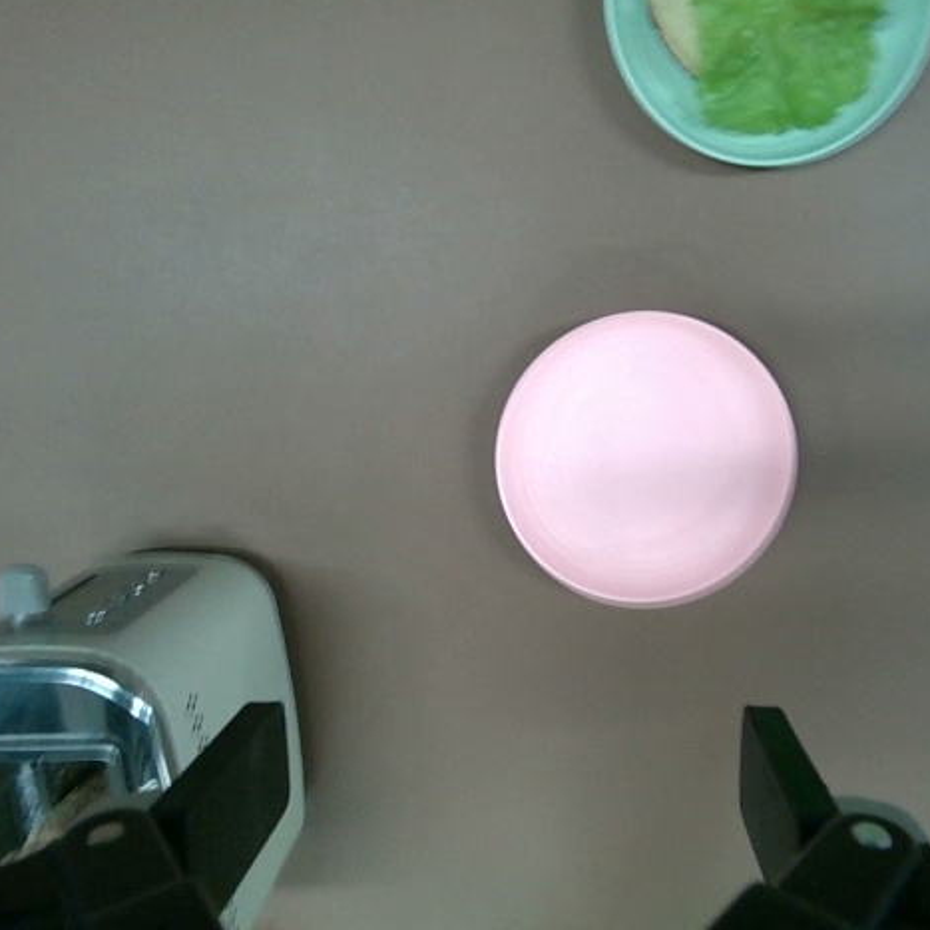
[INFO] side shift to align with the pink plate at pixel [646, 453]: Right 67 mm
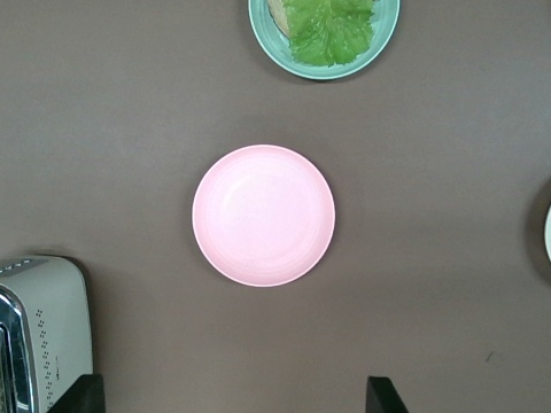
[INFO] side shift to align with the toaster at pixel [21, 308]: Left 264 mm
